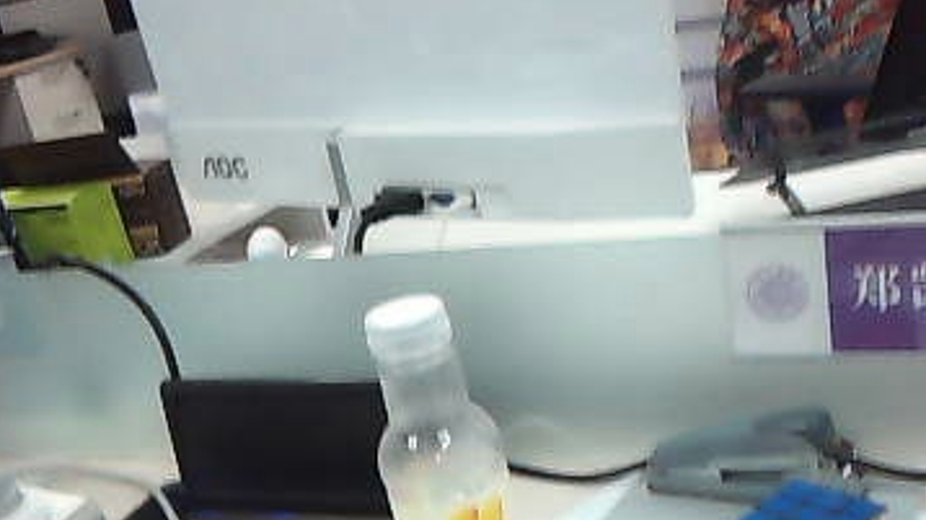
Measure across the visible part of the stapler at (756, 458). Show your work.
Physical size ~ 12.4 cm
Opposite edges: (646, 482), (836, 442)
Size in the image = sqrt((836 - 646)**2 + (482 - 442)**2) = 194 px
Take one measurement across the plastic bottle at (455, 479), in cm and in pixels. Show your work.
Physical size ~ 6.1 cm
Opposite edges: (389, 496), (505, 467)
Size in the image = sqrt((505 - 389)**2 + (496 - 467)**2) = 120 px
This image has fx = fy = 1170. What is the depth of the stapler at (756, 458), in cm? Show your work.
Distance = focal length * physical size / size in the image = 1170 * 12.4 / 194 = 74.8 cm
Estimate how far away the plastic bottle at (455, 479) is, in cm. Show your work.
Distance = focal length * physical size / size in the image = 1170 * 6.1 / 120 = 59.5 cm
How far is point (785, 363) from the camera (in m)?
0.731
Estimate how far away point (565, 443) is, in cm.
82.4
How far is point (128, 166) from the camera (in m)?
1.201
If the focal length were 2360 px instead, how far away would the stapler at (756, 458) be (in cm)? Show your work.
Distance = focal length * physical size / size in the image = 2360 * 12.4 / 194 = 150.8 cm
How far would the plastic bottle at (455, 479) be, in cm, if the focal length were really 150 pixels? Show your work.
Distance = focal length * physical size / size in the image = 150 * 6.1 / 120 = 7.6 cm
